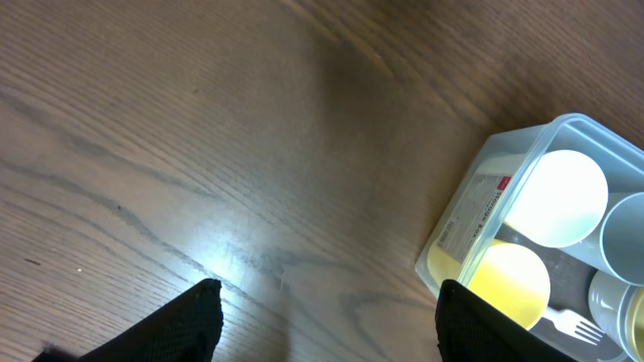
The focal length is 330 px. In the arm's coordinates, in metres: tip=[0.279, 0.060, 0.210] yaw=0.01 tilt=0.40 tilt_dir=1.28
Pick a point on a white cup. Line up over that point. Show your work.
White cup: pixel (609, 250)
Spot straight below the gripper: (294, 199)
Error right in the picture: about 0.252 m
Error up in the picture: about -0.033 m
Picture right, in the arm's axes = (cos(yaw), sin(yaw)) = (cos(0.01), sin(0.01)) = (1.000, 0.010)
Picture up, in the arm's axes = (-sin(yaw), cos(yaw)) = (-0.010, 1.000)
Move = error right * picture right + error up * picture up = 0.252 * (1.000, 0.010) + (-0.033) * (-0.010, 1.000) = (0.252, -0.030) m
Target = tip + move = (0.279, 0.060) + (0.252, -0.030) = (0.531, 0.030) m
Distance to move = sqrt(0.252^2 + (-0.030)^2) = 0.254 m
Lined up before the move (within 0.02 m)? 0.254 >= 0.02, so no
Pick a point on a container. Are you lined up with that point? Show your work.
Container: pixel (470, 225)
Spot straight below the gripper: (294, 199)
Error right in the picture: about 0.140 m
Error up in the picture: about -0.013 m
Picture right, in the arm's axes = (cos(yaw), sin(yaw)) = (cos(0.01), sin(0.01)) = (1.000, 0.010)
Picture up, in the arm's axes = (-sin(yaw), cos(yaw)) = (-0.010, 1.000)
Move = error right * picture right + error up * picture up = 0.140 * (1.000, 0.010) + (-0.013) * (-0.010, 1.000) = (0.140, -0.012) m
Target = tip + move = (0.279, 0.060) + (0.140, -0.012) = (0.419, 0.048) m
Distance to move = sqrt(0.140^2 + (-0.012)^2) = 0.141 m
Lined up (within 0.02 m)? 0.141 >= 0.02, so no
